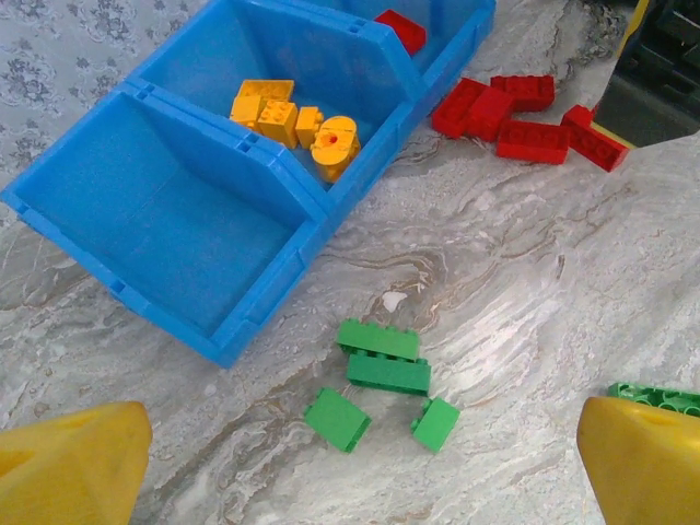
> Which sits further from the lens, the spot at x=655, y=109 or the spot at x=566, y=406?
The spot at x=566, y=406.
> I want to know how far the spot at x=62, y=82 is from the camera.
About 48.7 centimetres.
> The spot at x=665, y=94: more than 59 centimetres from the lens or not? True or false?
False.
> Estimate depth: the spot at x=614, y=417.
About 8.1 centimetres.
> distance from the spot at x=614, y=417 to the spot at x=655, y=109?
About 23.9 centimetres.
> the depth at the spot at x=282, y=310?
About 39.9 centimetres.
> If I drew a straight line from the spot at x=282, y=310 to the spot at x=62, y=82, how long would it be?
About 37.7 centimetres.
> Could you check if the spot at x=378, y=171 is closer to the camera than 30 centimetres? True or false?
False.
